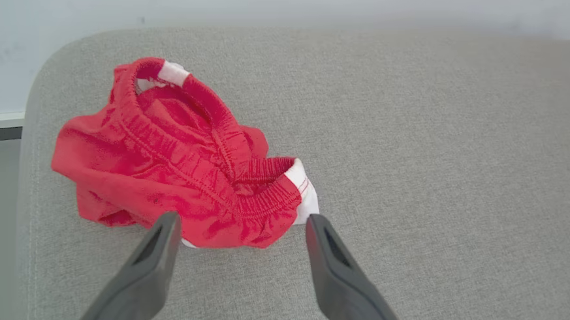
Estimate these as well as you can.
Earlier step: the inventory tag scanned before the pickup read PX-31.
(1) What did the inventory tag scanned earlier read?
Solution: PX-31
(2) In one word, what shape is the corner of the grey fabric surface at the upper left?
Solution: Rounded
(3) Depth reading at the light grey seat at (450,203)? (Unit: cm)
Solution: About 28.5 centimetres
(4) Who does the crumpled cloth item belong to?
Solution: Can't tell from the photo
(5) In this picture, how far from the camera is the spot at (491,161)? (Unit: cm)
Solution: About 32.4 centimetres
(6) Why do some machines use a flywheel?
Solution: A flywheel stores rotational energy and helps keep the machine's speed steady.
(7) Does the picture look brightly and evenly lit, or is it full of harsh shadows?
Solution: It looks fairly evenly lit, with soft light and no harsh shadows.
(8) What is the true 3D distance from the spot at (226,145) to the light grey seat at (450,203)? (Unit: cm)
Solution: About 20.9 centimetres
